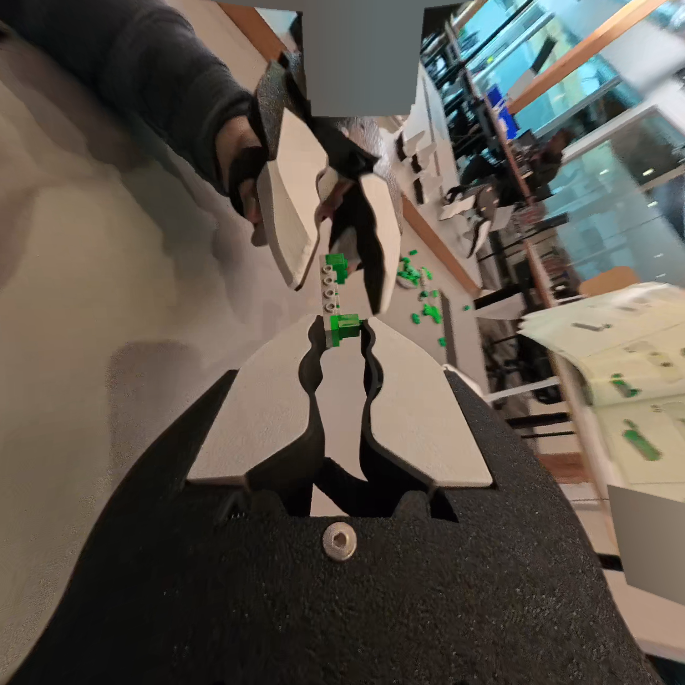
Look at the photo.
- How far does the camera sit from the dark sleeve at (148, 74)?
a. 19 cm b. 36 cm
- a.
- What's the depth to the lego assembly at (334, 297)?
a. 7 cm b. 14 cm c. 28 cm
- b.
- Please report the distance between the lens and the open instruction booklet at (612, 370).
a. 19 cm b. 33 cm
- b.
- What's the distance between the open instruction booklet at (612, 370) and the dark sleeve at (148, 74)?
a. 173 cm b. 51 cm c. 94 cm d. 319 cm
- b.
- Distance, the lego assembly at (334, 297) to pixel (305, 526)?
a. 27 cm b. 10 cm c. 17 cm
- b.
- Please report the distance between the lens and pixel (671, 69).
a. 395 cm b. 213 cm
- a.
